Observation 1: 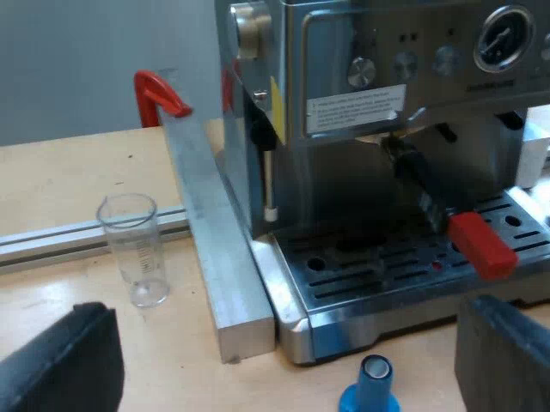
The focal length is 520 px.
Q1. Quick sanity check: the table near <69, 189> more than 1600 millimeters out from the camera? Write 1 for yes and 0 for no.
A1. 0

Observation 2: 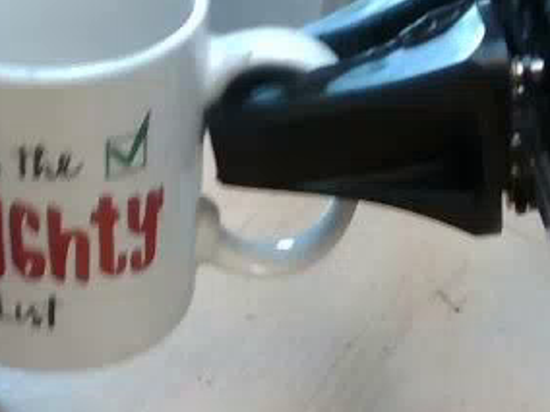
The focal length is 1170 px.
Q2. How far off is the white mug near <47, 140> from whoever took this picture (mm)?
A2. around 260 millimeters

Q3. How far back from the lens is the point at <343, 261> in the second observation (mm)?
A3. around 555 millimeters

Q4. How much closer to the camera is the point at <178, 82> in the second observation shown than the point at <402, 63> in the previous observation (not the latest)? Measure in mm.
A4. 67 millimeters

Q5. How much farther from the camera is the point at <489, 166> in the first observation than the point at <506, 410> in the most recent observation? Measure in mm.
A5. 88 millimeters

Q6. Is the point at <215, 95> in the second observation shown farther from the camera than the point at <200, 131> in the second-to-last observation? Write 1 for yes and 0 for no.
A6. 0

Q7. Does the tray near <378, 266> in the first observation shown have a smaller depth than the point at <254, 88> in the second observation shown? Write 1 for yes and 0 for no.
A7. 0

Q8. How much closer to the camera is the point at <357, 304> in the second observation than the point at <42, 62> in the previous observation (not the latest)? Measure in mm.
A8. 519 millimeters

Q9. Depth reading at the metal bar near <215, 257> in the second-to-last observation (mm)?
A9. around 520 millimeters

